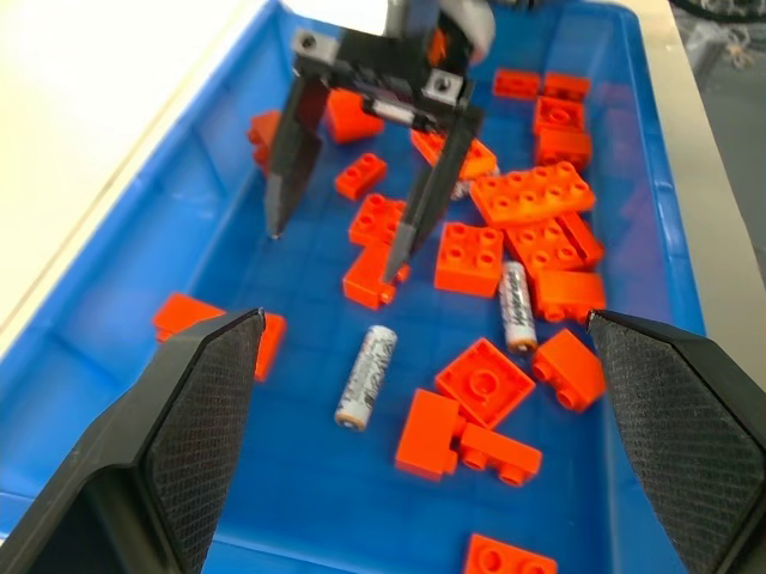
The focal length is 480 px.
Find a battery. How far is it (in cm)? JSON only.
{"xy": [363, 388], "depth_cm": 19.3}
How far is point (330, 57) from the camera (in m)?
0.18
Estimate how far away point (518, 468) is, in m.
0.17
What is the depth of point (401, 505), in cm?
17.9
